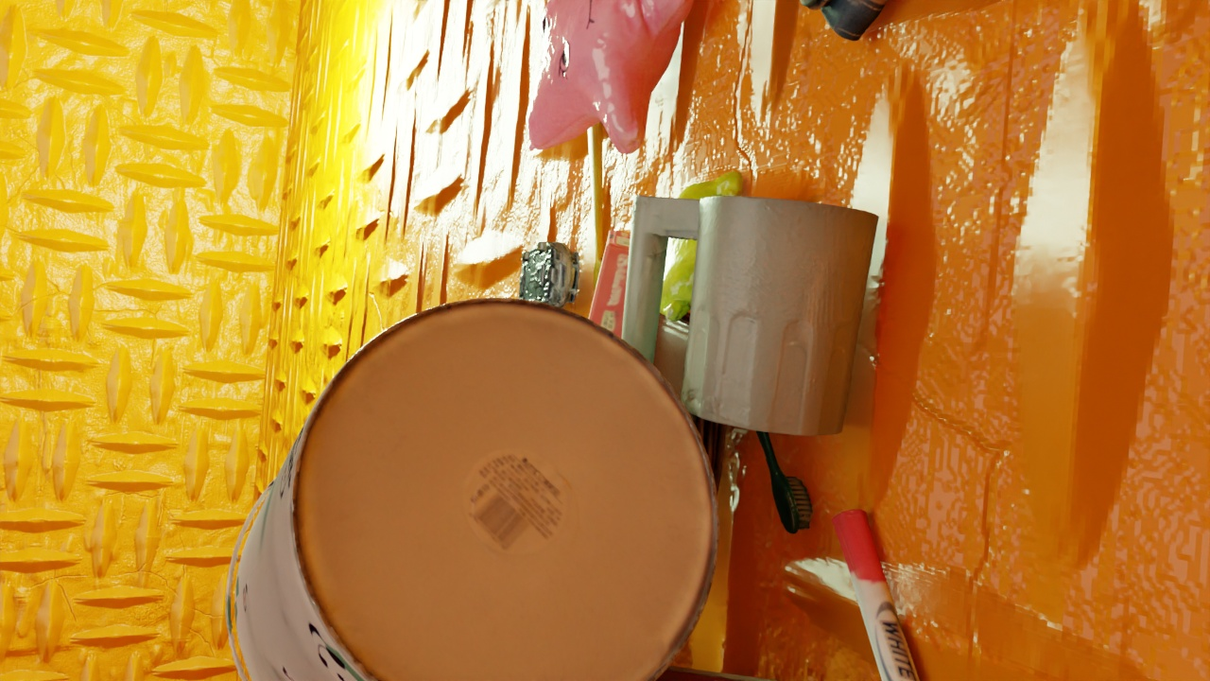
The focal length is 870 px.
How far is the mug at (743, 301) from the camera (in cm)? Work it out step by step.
Opposite edges: (624, 315), (861, 315)
Real span ~ 11.7 cm
Span in the image = 861 - 624 = 237 px
Depth = focal length * real span / span in the image = 870 * 11.7 / 237 = 42.9 cm
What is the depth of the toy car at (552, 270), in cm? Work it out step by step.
Opposite edges: (553, 241), (553, 306)
Real span ~ 5.3 cm
Span in the image = 306 - 241 = 65 px
Depth = focal length * real span / span in the image = 870 * 5.3 / 65 = 70.9 cm
